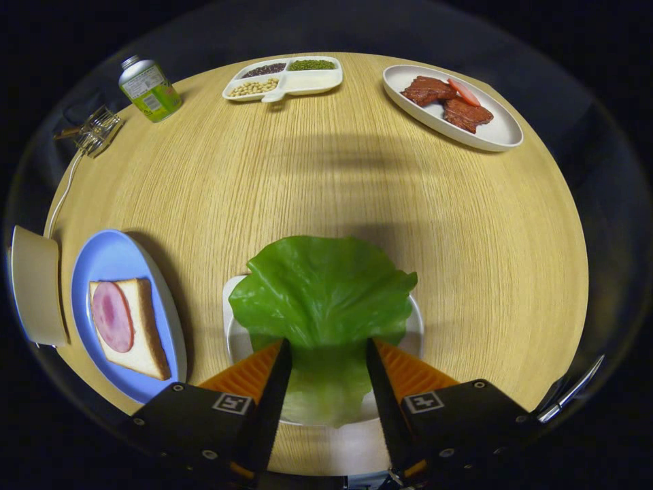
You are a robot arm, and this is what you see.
white tray visible?
Answer: yep
please estimate depth for pixel <336, 149>
Report lengths in m.
Answer: 0.192m
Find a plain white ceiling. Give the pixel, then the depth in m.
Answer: No plain white ceiling in view, so I can't say.
